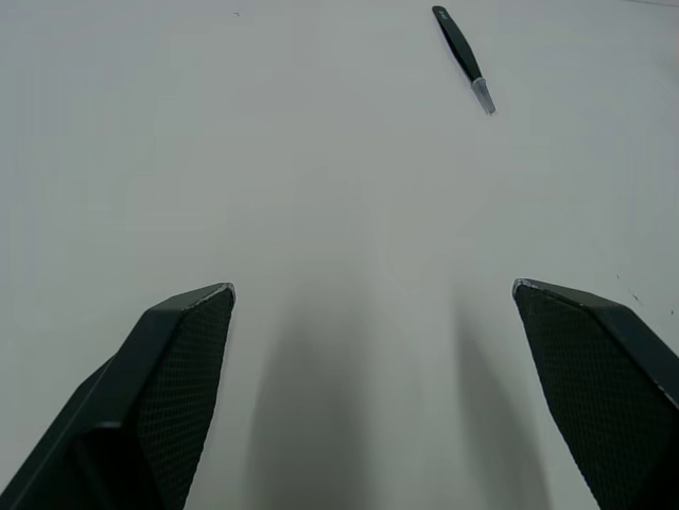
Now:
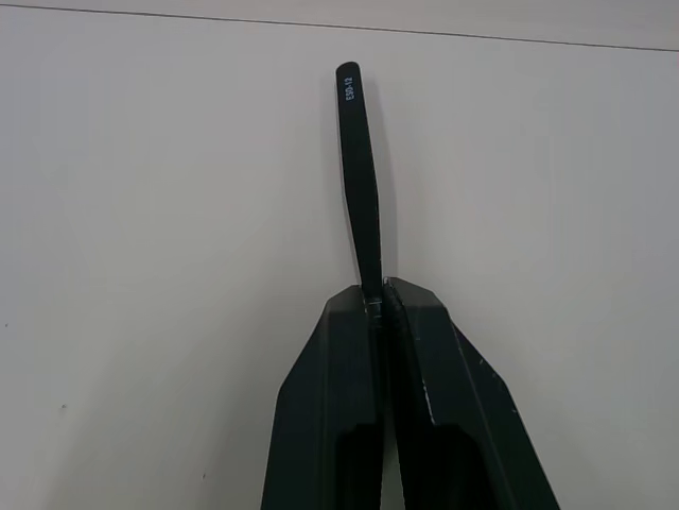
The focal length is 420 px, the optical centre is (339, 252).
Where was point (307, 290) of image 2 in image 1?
[432, 59]
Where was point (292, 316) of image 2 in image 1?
[427, 67]
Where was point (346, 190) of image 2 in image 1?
[443, 25]
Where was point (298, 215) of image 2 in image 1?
[421, 34]
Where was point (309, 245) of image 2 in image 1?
[429, 44]
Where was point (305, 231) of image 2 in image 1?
[426, 39]
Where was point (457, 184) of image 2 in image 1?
[495, 28]
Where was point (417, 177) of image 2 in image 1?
[475, 25]
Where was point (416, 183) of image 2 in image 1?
[475, 26]
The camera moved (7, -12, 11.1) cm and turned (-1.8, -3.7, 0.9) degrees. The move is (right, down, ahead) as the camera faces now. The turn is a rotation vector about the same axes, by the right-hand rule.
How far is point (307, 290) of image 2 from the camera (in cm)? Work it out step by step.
Same point in image 1: (432, 59)
Lens distortion: small
Without the rotation = (432, 59) rotated by (1.8, 3.7, -0.9) degrees = (459, 38)
Shift in y = 38 - 290 = -252 px
Pixels from centre = 38 - 252 = -214 px
Depth = (focal length * move down - pixels from centre * move ahead) / shift = (420 * (-12) - (-214) * 11.1) / (-252) = (-5040 - (-2375.4)) / (-252) = -2664.6 / (-252) = 10.6 cm
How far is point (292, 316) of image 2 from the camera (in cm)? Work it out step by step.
Same point in image 1: (427, 67)
Lens distortion: small
Without the rotation = (427, 67) rotated by (1.8, 3.7, -0.9) degrees = (454, 46)
Shift in y = 46 - 316 = -270 px
Pixels from centre = 46 - 252 = -206 px
Depth = (focal length * move down - pixels from centre * move ahead) / shift = (420 * (-12) - (-206) * 11.1) / (-270) = (-5040 - (-2286.6)) / (-270) = -2753.4 / (-270) = 10.2 cm
